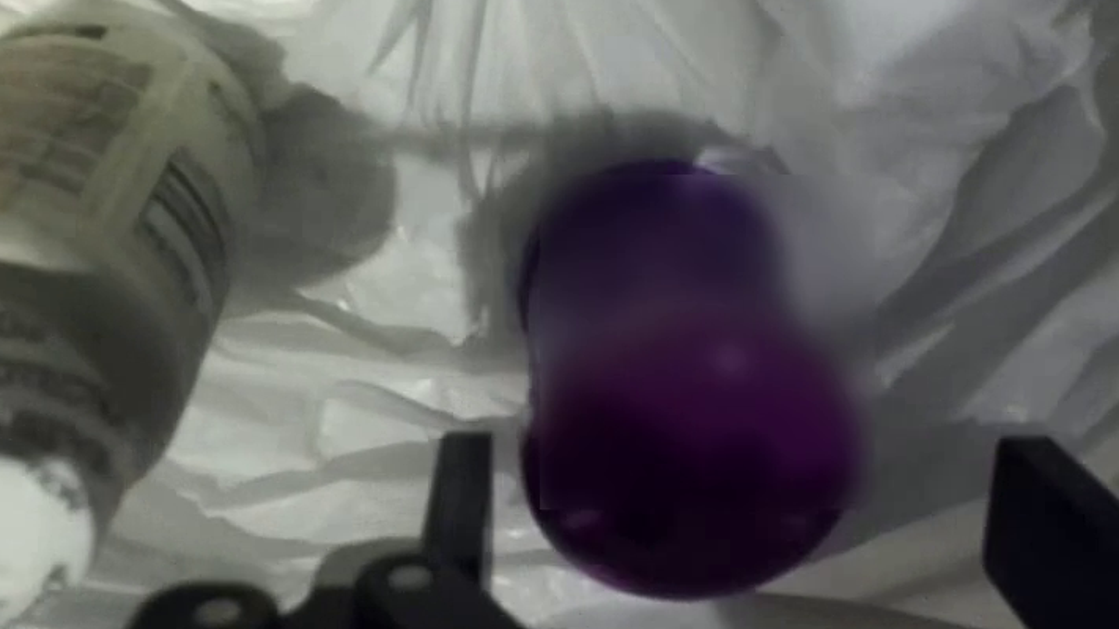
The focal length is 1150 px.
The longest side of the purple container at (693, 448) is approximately 2.6 in.
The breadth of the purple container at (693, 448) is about 1.6 in.
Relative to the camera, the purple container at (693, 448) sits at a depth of 5.8 in.
